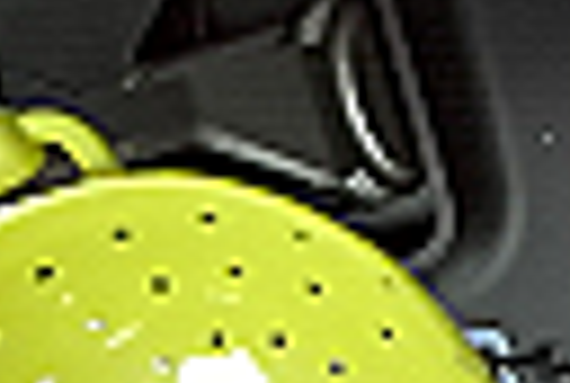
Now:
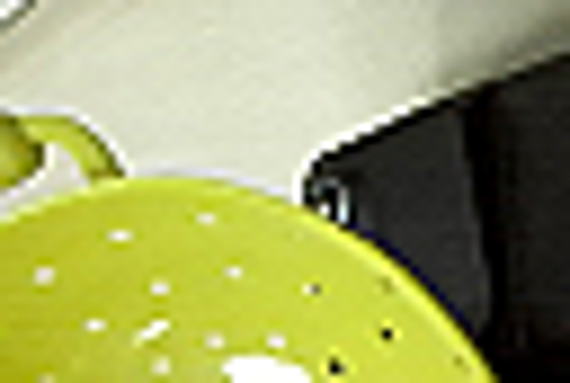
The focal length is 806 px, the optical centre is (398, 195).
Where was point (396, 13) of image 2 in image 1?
out of view
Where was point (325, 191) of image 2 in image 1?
out of view
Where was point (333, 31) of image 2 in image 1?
out of view
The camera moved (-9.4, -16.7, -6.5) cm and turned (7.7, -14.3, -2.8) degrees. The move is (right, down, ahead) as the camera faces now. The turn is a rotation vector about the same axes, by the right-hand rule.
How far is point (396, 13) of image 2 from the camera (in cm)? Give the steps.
In image 1: out of view, so can't triangulate
Depth ≈ 110.1 cm
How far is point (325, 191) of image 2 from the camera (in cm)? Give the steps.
In image 1: out of view, so can't triangulate
Depth ≈ 83.1 cm
